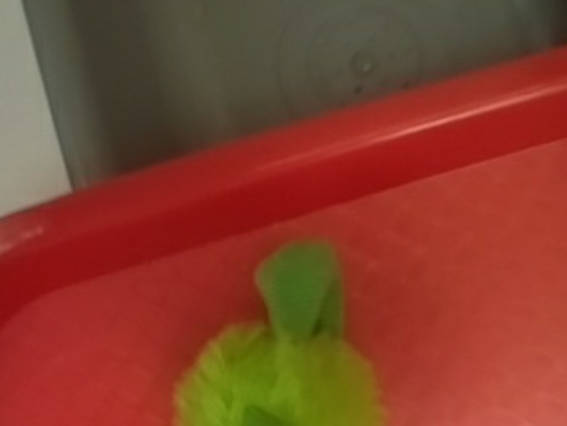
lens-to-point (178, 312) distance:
15.3 cm.
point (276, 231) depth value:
15.3 cm.
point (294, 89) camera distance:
16.9 cm.
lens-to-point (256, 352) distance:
11.9 cm.
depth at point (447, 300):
14.6 cm.
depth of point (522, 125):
14.5 cm.
